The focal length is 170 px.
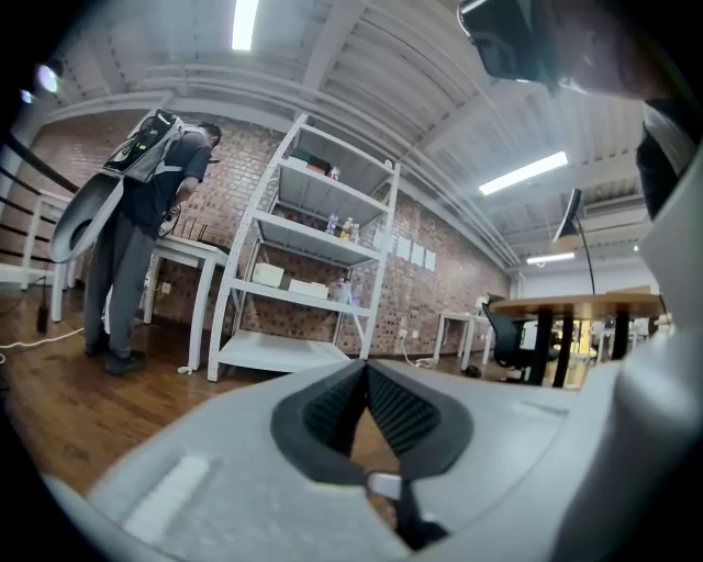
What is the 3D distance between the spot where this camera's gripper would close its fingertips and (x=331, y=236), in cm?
98.2

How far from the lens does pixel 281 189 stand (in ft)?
4.013

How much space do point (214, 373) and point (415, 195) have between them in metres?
2.868

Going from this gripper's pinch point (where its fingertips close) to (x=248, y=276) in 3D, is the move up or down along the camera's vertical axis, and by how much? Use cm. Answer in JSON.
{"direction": "up", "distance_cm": 8.3}

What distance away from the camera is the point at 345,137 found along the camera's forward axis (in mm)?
1689

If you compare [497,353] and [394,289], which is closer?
[497,353]

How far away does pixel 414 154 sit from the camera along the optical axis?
1666 mm

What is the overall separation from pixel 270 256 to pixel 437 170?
2181 mm

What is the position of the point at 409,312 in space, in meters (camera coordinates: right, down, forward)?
(0.685, 0.417, 2.028)

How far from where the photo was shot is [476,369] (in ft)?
5.290

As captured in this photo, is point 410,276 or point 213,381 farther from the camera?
point 410,276

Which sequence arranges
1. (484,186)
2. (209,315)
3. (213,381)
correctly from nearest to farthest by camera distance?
(213,381) < (209,315) < (484,186)

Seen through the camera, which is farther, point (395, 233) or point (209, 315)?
point (395, 233)

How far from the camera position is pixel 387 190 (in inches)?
79.39

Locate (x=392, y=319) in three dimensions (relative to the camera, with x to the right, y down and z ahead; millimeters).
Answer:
(445, 481, 1910)

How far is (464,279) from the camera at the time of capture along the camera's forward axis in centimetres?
264.0

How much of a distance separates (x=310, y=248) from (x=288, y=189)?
1.749ft

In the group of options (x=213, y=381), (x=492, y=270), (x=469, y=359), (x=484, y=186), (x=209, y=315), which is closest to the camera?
(x=213, y=381)

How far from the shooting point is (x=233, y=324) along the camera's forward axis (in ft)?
3.923

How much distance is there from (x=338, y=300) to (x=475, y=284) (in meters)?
2.889

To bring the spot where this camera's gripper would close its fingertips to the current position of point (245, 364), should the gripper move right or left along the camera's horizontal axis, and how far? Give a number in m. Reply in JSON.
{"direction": "left", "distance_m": 0.606}

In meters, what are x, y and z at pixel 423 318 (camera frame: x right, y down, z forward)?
(0.930, 0.537, 2.134)

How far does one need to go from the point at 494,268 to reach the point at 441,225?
7.562 feet

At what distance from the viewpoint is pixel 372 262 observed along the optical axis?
1.842 meters

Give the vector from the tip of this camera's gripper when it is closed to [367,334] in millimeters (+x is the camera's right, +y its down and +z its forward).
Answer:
(77, 327, 1005)

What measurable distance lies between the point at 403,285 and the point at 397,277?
149mm

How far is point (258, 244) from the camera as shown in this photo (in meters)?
1.314
